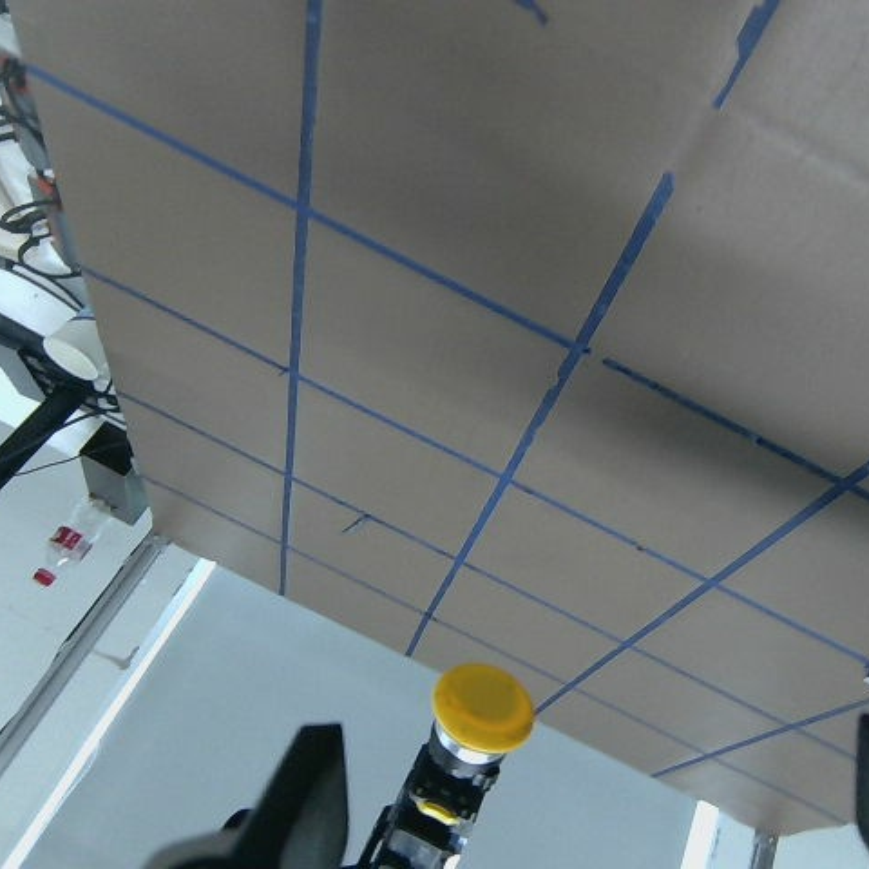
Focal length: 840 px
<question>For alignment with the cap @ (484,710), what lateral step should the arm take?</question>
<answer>3.6 cm left</answer>
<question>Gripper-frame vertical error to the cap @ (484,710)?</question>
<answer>9.0 cm down</answer>
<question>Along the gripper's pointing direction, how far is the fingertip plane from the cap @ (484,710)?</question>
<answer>around 21.9 cm</answer>
